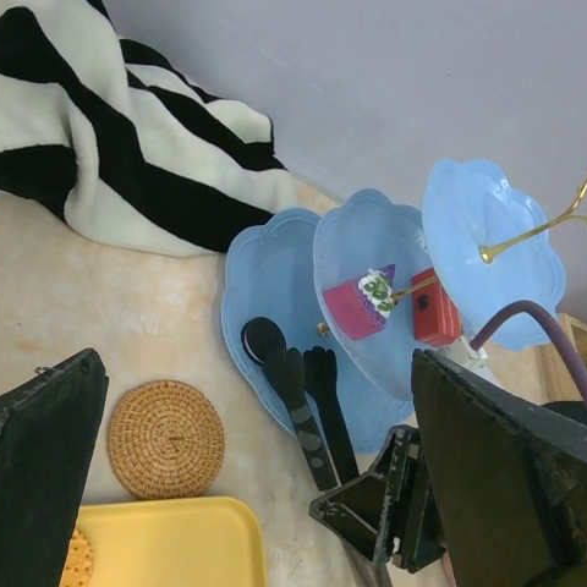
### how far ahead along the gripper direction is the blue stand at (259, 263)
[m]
0.285 metres

